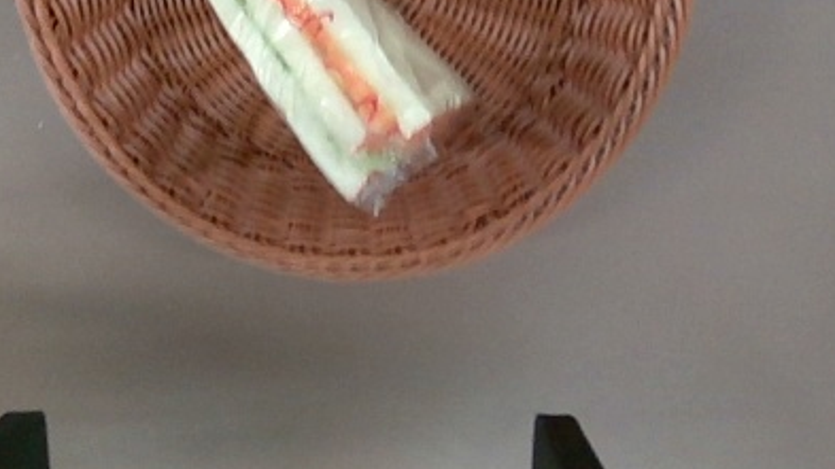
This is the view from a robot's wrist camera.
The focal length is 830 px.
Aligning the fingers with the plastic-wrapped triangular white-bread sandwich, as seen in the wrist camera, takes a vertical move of 6cm up.
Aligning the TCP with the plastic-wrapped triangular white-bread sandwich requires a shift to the right.
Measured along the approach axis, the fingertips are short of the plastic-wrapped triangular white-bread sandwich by 16cm.
